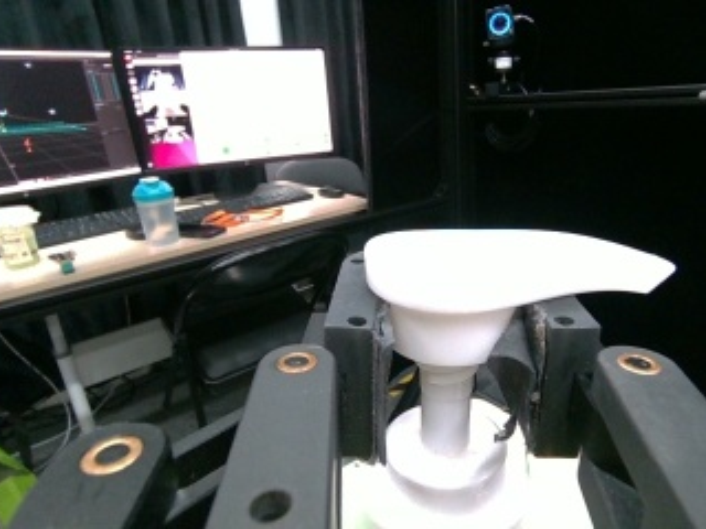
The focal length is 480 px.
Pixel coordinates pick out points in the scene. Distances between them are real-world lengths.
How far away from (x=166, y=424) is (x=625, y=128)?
167.0 cm

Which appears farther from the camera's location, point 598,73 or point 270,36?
point 270,36

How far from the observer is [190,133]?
150.1 cm

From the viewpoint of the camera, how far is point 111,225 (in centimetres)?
137.0

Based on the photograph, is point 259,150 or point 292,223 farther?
point 259,150

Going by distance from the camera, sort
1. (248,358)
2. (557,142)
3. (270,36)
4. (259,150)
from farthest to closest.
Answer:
1. (270,36)
2. (259,150)
3. (248,358)
4. (557,142)

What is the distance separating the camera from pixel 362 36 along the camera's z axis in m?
1.172

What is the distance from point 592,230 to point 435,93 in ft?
1.875

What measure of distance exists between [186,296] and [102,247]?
31.0 cm

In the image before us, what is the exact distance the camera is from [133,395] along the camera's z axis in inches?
74.72

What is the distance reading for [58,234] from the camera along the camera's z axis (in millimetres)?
1317

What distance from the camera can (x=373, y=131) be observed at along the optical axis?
126.0cm

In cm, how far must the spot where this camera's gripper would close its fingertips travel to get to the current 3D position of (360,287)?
2.2

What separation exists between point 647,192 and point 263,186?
1199mm

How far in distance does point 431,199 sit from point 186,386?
1.209 metres

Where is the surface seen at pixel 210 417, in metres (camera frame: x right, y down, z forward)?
(-0.489, 0.532, 1.713)

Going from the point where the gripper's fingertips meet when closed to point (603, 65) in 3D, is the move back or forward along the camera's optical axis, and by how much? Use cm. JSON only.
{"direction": "forward", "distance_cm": 90.5}

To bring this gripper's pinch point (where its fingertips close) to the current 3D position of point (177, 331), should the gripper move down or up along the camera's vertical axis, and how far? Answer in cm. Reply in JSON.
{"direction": "down", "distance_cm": 15.3}

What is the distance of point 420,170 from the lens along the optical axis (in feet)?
4.527

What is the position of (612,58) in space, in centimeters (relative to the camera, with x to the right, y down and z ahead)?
(57.0, -45.5, 99.8)

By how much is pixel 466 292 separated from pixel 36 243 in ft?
4.209

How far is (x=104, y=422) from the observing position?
1764 mm

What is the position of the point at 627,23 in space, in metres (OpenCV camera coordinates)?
(0.579, -0.511, 0.953)

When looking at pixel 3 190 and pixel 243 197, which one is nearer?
pixel 3 190

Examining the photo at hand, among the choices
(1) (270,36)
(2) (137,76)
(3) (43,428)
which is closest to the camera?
(2) (137,76)

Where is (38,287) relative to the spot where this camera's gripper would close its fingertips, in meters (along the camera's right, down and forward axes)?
(-0.628, 0.038, 0.876)

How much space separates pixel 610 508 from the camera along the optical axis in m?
0.064
